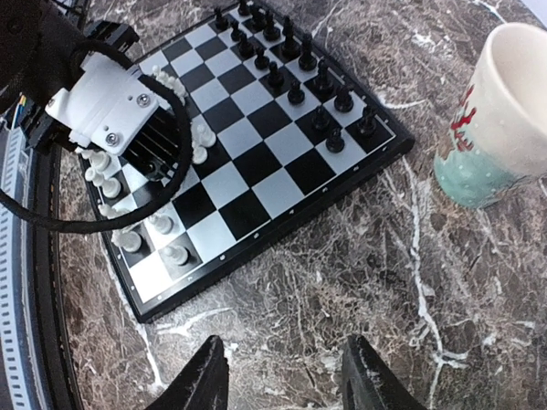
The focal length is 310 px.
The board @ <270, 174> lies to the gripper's left.
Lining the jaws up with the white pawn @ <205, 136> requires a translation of 6.9 centimeters to the left and 1.6 centimeters up.
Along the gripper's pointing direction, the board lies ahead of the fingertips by 17.6 centimeters.
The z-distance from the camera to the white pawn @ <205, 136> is 26.6 centimeters.
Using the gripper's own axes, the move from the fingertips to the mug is 12.1 centimeters to the right, 6.1 centimeters up and 7.1 centimeters forward.
